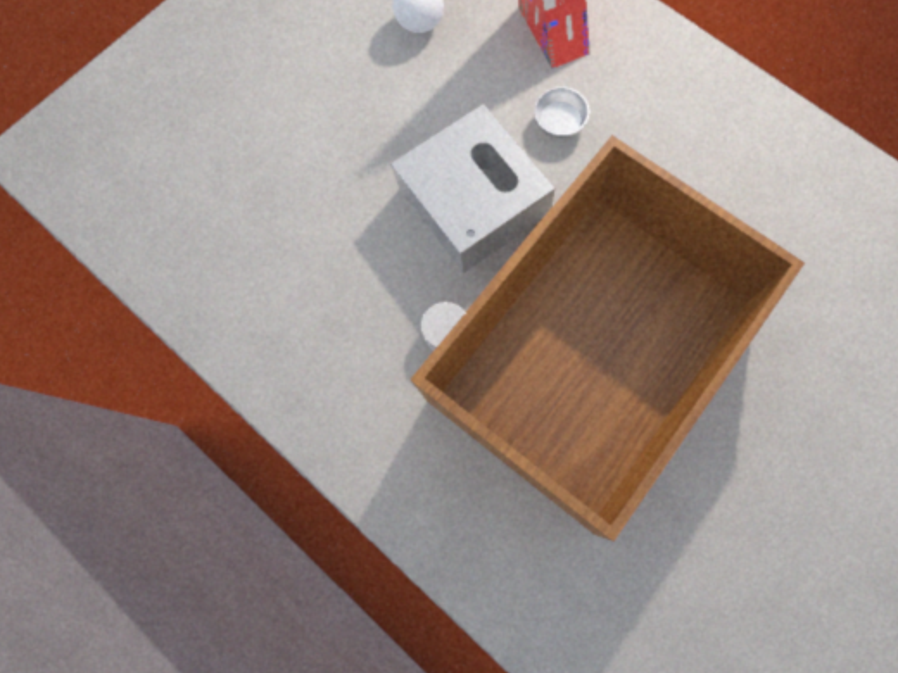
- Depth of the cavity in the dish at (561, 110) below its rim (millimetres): 15mm
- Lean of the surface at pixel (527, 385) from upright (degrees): 90°
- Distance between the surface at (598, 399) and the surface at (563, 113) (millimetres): 281mm
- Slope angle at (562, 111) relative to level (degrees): 2°
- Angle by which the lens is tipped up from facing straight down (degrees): 15°
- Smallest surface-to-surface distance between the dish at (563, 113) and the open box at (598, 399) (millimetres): 57mm
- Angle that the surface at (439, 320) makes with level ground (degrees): 0°
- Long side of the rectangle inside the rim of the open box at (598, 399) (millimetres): 235mm
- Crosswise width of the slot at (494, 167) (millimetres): 23mm
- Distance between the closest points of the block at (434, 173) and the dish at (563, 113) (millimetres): 40mm
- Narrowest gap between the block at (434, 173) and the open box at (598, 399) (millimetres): 21mm
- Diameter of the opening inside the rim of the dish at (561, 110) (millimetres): 49mm
